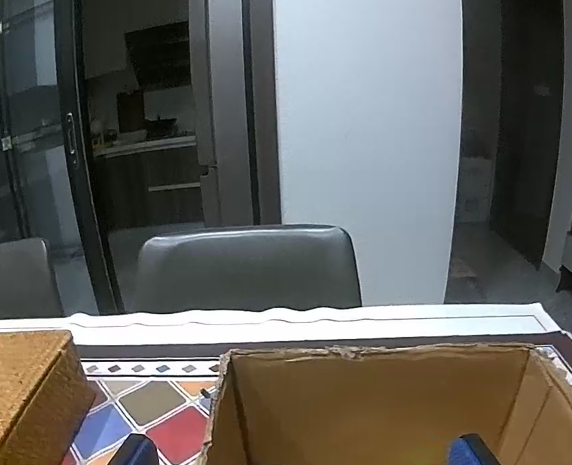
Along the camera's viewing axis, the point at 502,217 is three hundred twelve centimetres out.
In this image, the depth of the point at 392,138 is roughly one hundred twenty-eight centimetres.
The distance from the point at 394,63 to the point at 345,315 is ninety-two centimetres.
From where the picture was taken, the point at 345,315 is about sixty-one centimetres away.
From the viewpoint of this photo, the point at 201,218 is three hundred thirty-nine centimetres away.
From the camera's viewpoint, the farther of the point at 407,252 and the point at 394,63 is the point at 407,252.
